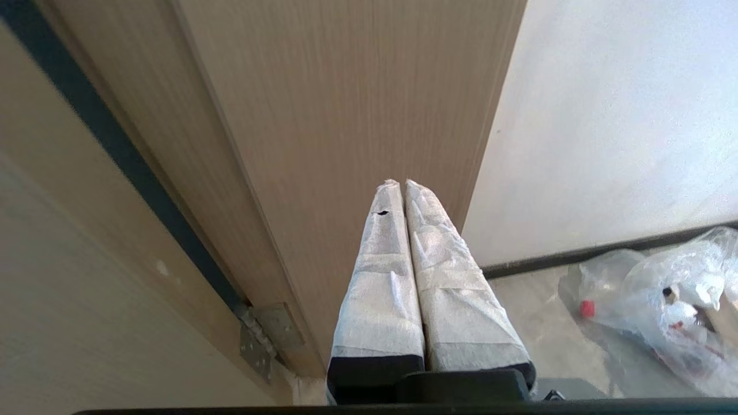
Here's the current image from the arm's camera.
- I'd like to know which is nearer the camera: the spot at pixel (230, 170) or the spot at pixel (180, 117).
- the spot at pixel (180, 117)
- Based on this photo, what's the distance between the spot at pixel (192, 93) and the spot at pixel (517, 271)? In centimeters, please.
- ~79.0 centimetres
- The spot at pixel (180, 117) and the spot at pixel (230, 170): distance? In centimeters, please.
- ~5.5 centimetres
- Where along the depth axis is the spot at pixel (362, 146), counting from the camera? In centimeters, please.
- ~27.8 centimetres
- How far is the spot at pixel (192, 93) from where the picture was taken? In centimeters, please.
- ~23.8 centimetres
